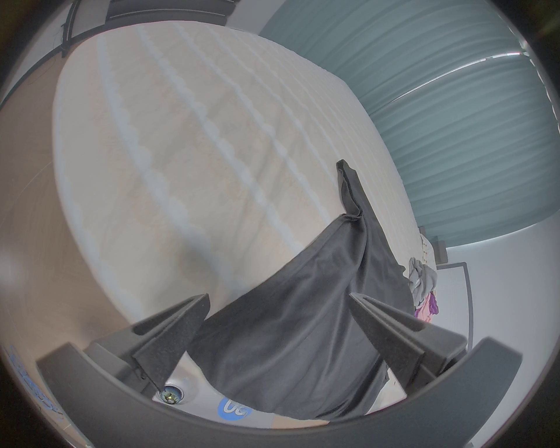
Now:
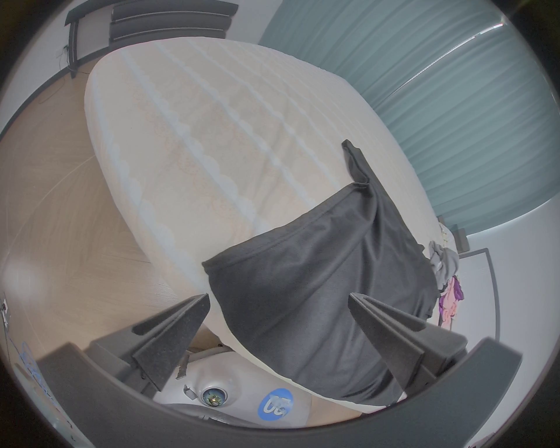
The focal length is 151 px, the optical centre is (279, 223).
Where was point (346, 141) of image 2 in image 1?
[342, 161]
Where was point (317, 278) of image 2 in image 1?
[296, 334]
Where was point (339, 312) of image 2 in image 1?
[316, 355]
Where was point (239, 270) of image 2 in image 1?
[216, 339]
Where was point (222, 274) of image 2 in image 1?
[198, 344]
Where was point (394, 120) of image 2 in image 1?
[389, 128]
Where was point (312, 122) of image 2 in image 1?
[307, 138]
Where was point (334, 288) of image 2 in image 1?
[313, 335]
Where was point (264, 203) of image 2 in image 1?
[242, 258]
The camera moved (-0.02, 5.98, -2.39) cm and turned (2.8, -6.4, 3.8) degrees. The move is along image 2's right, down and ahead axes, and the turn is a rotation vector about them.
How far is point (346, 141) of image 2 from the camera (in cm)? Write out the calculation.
In image 1: (342, 161)
Lens distortion: too large to triangulate
Estimated depth: about 27.9 cm
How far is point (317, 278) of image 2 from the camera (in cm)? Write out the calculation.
In image 1: (296, 334)
Lens distortion: too large to triangulate
Estimated depth: about 14.5 cm
